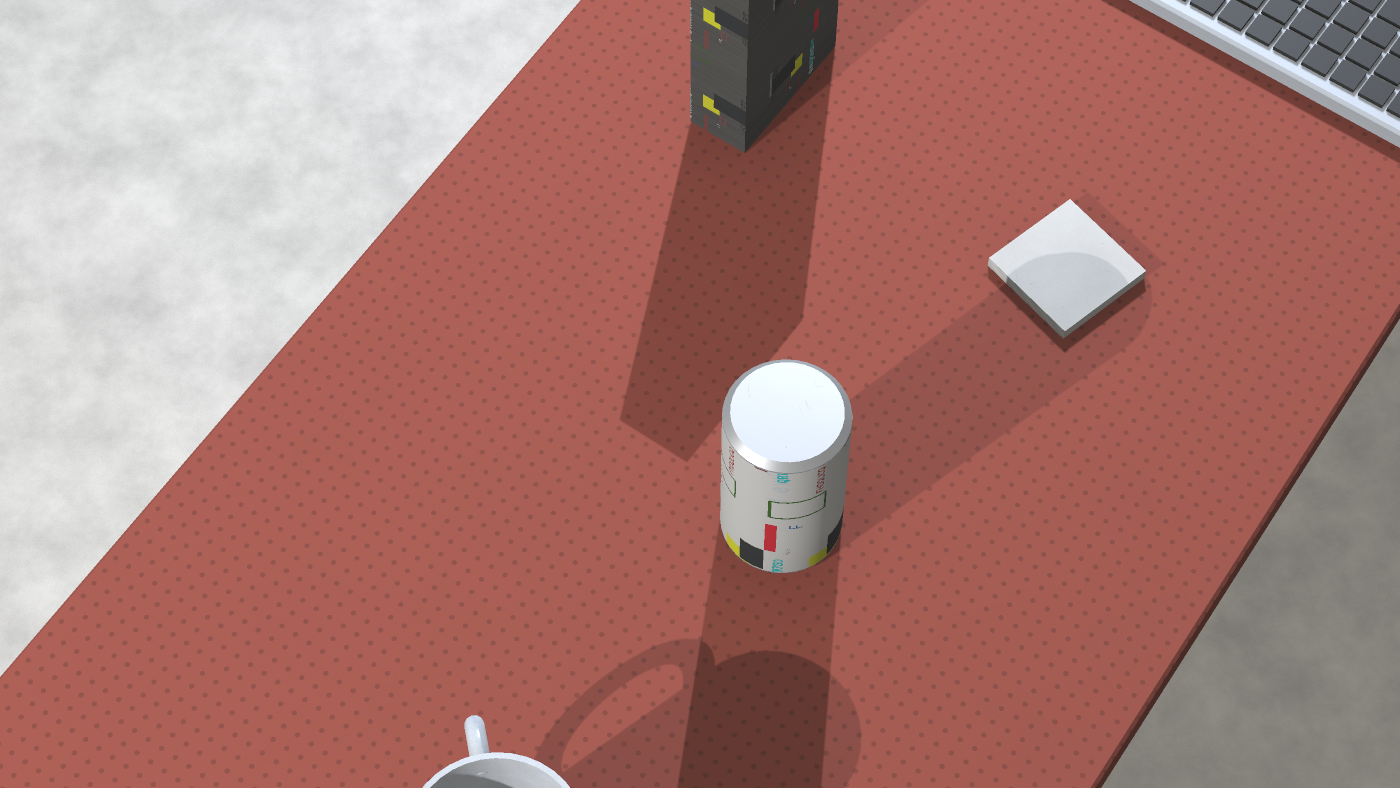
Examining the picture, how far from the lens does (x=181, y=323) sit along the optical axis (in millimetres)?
2384

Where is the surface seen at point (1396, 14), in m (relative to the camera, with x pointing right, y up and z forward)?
(0.414, 0.226, 1.700)

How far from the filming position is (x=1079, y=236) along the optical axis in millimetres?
1632

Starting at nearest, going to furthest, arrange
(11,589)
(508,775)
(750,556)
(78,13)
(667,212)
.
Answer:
(508,775) → (750,556) → (667,212) → (11,589) → (78,13)

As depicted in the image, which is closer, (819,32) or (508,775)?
(508,775)

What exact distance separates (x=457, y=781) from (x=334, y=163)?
45.83 inches

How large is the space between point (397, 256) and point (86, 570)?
74.3 cm

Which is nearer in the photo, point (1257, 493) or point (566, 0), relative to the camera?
point (1257, 493)

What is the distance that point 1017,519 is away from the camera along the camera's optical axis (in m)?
1.552

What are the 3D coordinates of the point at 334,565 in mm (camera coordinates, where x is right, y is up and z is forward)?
(-197, -92, 1537)

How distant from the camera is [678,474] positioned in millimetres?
1565

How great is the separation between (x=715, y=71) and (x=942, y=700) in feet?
1.256

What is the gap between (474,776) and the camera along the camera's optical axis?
138.7 centimetres

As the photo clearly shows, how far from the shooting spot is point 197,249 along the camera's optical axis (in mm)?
2420

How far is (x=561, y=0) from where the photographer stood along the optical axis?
255.1 centimetres

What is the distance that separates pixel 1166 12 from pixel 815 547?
0.426 m

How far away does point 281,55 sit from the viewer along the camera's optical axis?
2520 millimetres
